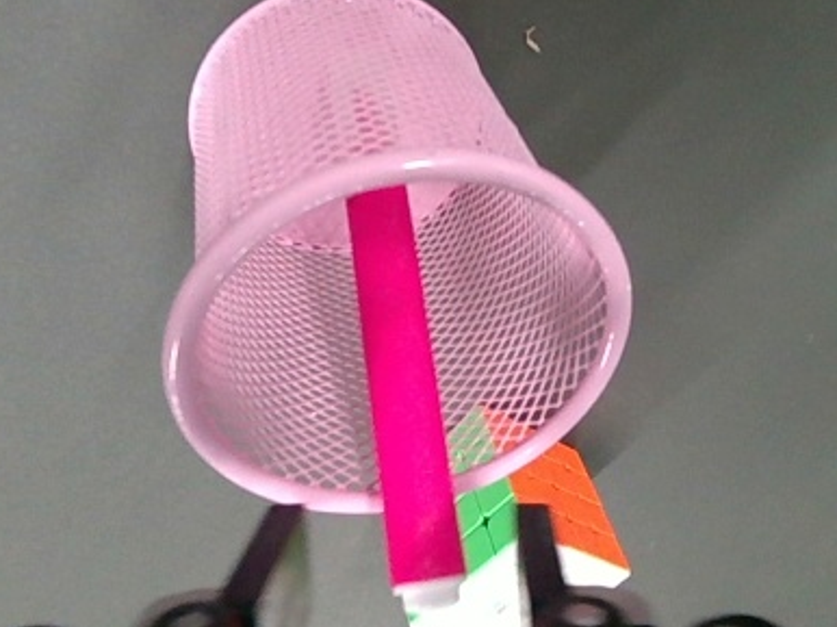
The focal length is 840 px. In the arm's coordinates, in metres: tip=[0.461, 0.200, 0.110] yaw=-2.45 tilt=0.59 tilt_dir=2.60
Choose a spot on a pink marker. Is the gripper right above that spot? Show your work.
Pink marker: at (426, 565)
Going straight down, the gripper lands at: (385, 456)
Gap right in the picture ≈ 0.003 m
Gap up in the picture ≈ 0.016 m (as if seen from straight overhead; perspective puts the point's pixel below the landing spot)
Picture right, in the arm's axes = (cos(yaw), sin(yaw)) = (cos(-2.45), sin(-2.45)) = (-0.770, -0.638)
Picture up, in the arm's axes = (-sin(yaw), cos(yaw)) = (0.638, -0.770)
Move = gap right · picture right + gap up · picture up = 0.003 · (-0.770, -0.638) + 0.016 · (0.638, -0.770) = (0.008, -0.014) m
Target = tip + move = (0.461, 0.200) + (0.008, -0.014) = (0.469, 0.186) m
Length of the move = √(0.008² + (-0.014)²) = 0.016 m
Lined up (within 0.02 m)? 0.016 < 0.02, so yes
